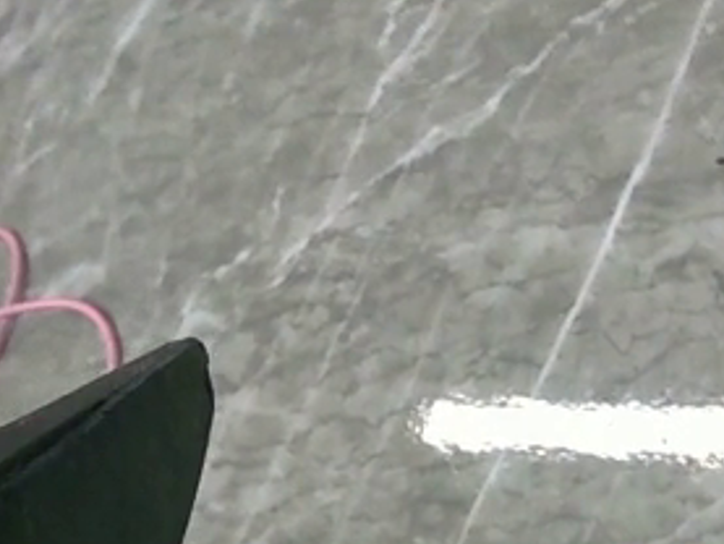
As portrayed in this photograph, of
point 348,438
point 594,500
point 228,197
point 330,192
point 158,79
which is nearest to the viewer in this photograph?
point 594,500

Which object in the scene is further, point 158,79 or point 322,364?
point 158,79

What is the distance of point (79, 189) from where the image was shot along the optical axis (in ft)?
1.463

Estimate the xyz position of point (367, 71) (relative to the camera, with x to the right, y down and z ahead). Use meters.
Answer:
(0.002, -0.070, 0.359)

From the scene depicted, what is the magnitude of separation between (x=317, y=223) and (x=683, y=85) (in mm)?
134

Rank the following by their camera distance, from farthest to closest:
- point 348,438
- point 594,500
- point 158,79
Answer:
1. point 158,79
2. point 348,438
3. point 594,500

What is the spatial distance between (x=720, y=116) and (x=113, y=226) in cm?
25.0

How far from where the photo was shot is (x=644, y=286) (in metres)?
0.272

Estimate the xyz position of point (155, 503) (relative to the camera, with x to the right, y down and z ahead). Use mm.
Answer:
(-26, 29, 135)

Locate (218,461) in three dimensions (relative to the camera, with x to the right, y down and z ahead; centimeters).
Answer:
(-4.7, 6.3, 35.5)

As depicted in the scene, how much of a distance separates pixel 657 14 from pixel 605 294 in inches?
3.35

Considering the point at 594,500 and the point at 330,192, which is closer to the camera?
the point at 594,500

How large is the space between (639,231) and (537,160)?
43 millimetres

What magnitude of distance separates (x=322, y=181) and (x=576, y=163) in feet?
0.323

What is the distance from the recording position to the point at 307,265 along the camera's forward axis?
13.89 inches

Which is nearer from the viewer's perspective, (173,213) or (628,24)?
(628,24)

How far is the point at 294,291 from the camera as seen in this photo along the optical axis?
0.353 meters

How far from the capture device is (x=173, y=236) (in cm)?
40.0

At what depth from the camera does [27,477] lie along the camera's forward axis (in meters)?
0.104

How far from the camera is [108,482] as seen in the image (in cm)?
12.2

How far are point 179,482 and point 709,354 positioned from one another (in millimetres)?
158

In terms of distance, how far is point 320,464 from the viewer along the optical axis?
12.87 inches

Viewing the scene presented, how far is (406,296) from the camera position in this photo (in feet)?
1.059
